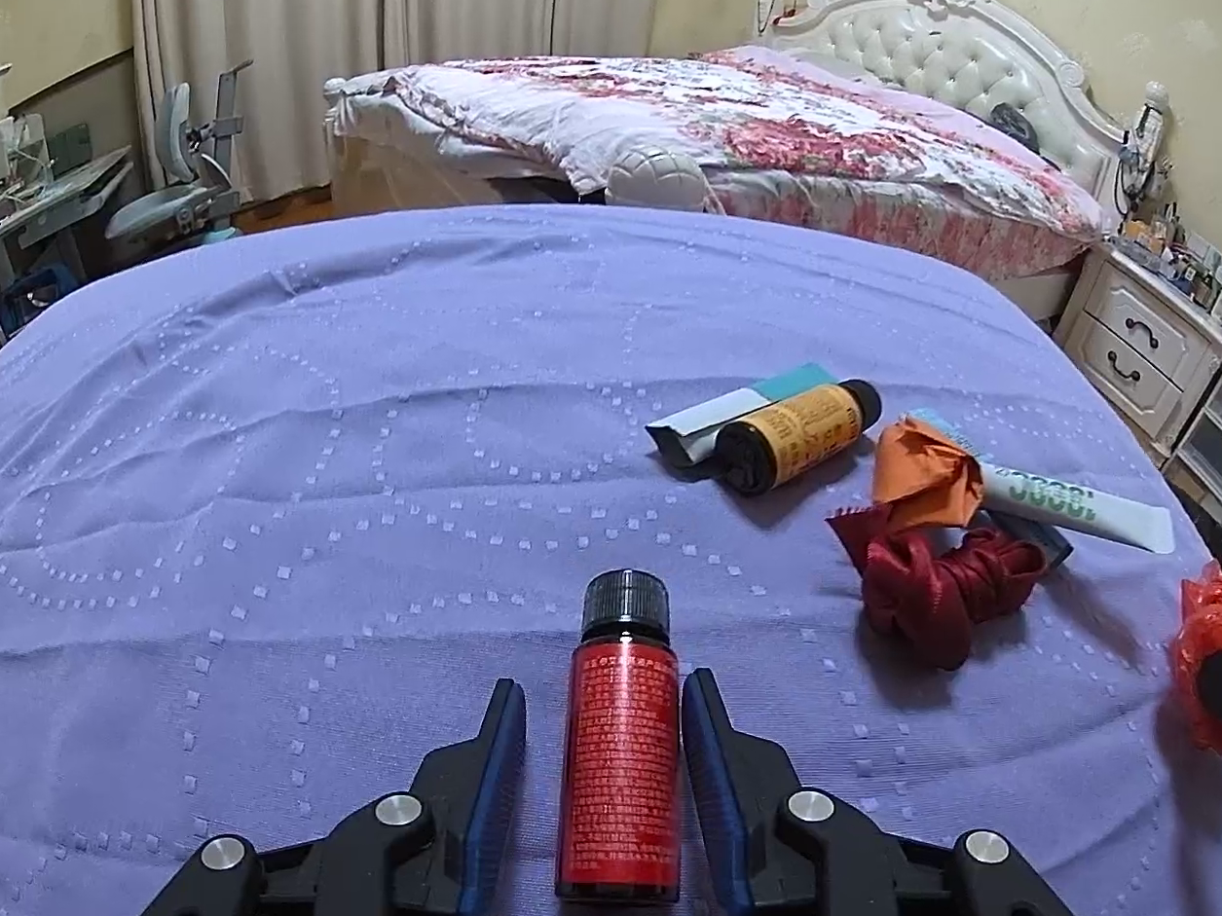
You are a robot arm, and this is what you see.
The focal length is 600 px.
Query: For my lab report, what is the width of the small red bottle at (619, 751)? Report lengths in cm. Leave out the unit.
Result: 2.1
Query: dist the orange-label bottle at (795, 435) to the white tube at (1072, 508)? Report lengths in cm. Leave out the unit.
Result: 9.8
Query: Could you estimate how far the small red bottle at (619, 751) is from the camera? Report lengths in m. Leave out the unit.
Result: 0.102
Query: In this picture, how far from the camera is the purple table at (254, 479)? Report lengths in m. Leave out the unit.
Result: 0.170
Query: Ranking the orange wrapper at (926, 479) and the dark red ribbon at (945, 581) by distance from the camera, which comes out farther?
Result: orange wrapper
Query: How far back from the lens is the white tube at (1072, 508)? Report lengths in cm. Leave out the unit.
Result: 14.8
